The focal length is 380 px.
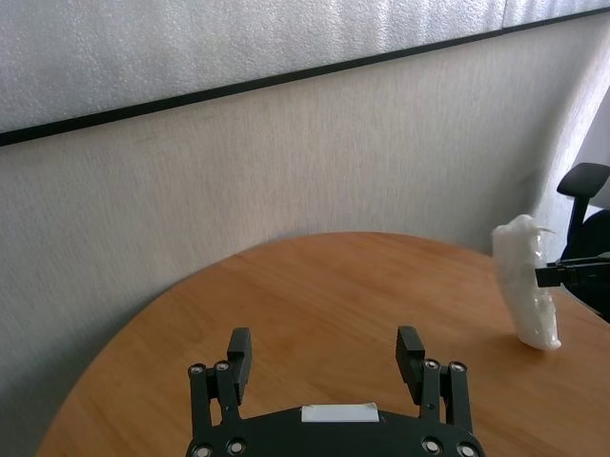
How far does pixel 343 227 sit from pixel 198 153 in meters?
0.320

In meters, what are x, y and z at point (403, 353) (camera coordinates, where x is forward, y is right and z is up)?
(0.159, 0.044, -0.052)

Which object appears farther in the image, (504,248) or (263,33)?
(263,33)

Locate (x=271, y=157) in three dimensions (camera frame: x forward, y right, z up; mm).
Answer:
(547, -43, 109)

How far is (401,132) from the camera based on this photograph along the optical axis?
689mm

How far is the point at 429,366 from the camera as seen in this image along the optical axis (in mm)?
141

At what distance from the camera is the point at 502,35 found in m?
0.735

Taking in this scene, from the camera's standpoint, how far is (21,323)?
1.436ft

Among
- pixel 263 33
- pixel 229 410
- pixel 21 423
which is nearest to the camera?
pixel 229 410

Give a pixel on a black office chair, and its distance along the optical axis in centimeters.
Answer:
[583, 183], 98.4 centimeters

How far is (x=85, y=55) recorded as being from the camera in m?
0.354

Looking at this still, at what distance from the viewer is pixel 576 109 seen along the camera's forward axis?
1088mm

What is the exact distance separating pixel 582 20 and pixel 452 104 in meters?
0.468

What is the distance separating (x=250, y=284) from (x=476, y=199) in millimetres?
703

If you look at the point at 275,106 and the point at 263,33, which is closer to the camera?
the point at 263,33

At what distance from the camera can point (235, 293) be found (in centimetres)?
50.3

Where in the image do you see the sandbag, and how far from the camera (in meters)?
(527,286), 0.368 meters

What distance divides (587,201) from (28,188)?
4.138 ft

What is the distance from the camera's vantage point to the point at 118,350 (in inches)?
17.14
